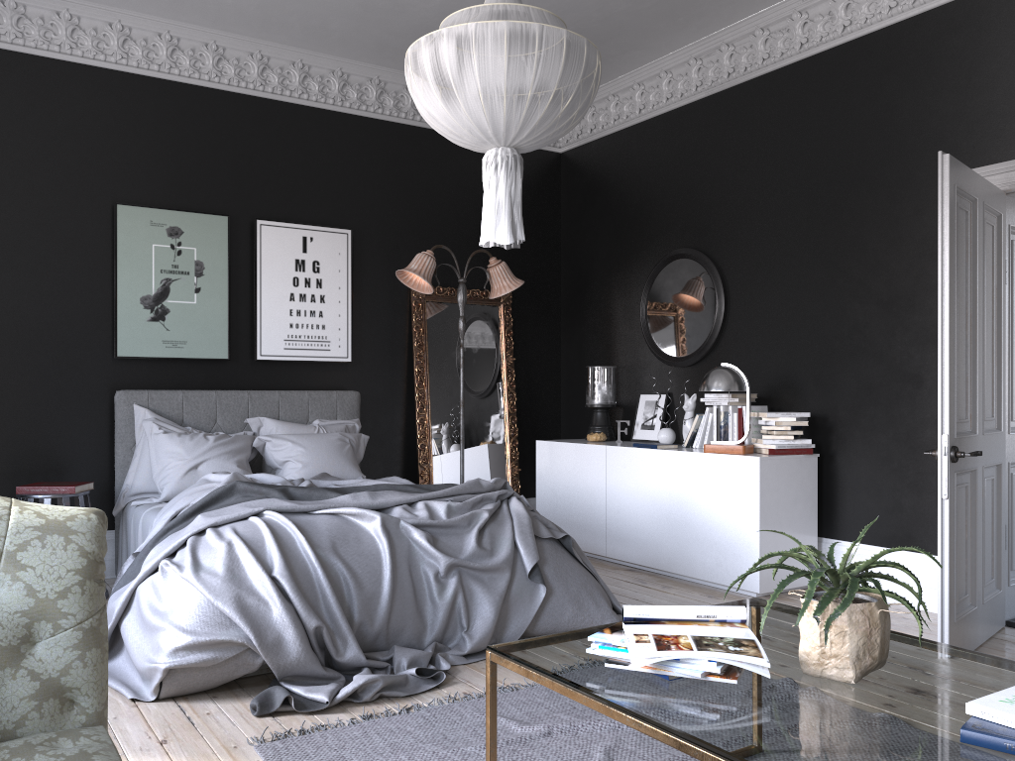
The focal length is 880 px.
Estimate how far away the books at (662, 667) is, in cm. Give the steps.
Endpoints: (586, 652), (721, 672)
Physical span ~ 34.7 cm
Span in the image = sqrt((721 - 586)**2 + (672 - 652)**2) = 136 px
Distance from the camera = focal length * physical span / span in the image = 880 * 34.7 / 136 = 224.5 cm
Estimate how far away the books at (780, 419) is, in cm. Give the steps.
Endpoints: (758, 421), (807, 418)
Physical span ~ 31.8 cm
Span in the image = sqrt((807 - 758)**2 + (421 - 418)**2) = 49 px
Distance from the camera = focal length * physical span / span in the image = 880 * 31.8 / 49 = 571.1 cm
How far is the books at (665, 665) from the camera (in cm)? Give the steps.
Endpoints: (586, 652), (724, 671)
Physical span ~ 35.2 cm
Span in the image = sqrt((724 - 586)**2 + (671 - 652)**2) = 139 px
Distance from the camera = focal length * physical span / span in the image = 880 * 35.2 / 139 = 222.8 cm
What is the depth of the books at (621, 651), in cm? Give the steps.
Endpoints: (586, 651), (708, 658)
Physical span ~ 31.6 cm
Span in the image = sqrt((708 - 586)**2 + (658 - 651)**2) = 122 px
Distance from the camera = focal length * physical span / span in the image = 880 * 31.6 / 122 = 227.9 cm
